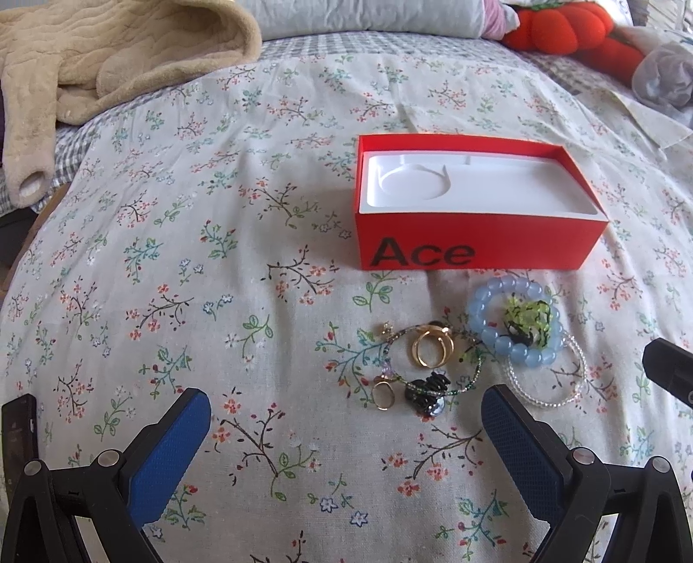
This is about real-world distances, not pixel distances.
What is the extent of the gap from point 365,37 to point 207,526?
780 mm

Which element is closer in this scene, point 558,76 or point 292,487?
point 292,487

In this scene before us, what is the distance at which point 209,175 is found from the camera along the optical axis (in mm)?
308

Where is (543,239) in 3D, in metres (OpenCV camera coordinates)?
(0.132, -0.035, 0.184)

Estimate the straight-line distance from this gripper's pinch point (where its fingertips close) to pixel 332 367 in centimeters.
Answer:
6.5

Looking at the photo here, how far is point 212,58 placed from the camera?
0.392m

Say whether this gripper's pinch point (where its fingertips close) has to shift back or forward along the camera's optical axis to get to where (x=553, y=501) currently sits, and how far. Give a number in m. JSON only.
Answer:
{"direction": "back", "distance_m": 0.076}

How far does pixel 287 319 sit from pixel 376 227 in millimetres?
85

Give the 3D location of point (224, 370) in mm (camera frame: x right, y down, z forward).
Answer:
(-81, 52, 195)

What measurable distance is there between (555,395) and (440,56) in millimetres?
515

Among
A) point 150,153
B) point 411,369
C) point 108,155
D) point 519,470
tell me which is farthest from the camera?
point 108,155

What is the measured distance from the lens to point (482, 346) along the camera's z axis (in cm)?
18.9

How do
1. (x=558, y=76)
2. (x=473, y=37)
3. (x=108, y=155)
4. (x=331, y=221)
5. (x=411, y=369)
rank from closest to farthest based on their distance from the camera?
(x=411, y=369), (x=331, y=221), (x=108, y=155), (x=558, y=76), (x=473, y=37)

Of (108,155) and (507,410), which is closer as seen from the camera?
(507,410)

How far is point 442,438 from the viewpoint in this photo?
164 millimetres

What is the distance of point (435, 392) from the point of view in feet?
0.551

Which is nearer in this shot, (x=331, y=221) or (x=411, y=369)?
(x=411, y=369)

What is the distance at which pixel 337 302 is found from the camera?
217 millimetres

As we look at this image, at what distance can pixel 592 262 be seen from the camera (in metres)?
0.214

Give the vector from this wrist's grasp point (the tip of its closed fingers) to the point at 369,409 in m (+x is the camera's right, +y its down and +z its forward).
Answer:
(0.013, 0.034, 0.047)

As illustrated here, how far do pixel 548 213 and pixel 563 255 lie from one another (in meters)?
0.050

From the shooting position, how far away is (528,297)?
0.655 feet

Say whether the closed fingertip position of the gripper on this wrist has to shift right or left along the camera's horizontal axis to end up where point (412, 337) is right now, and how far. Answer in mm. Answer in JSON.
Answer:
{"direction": "right", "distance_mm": 42}

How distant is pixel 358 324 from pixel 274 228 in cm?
11.1

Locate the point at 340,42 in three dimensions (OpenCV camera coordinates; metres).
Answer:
(-0.014, -0.479, 0.477)

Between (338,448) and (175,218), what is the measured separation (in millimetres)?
254

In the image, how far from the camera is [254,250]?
24.4cm
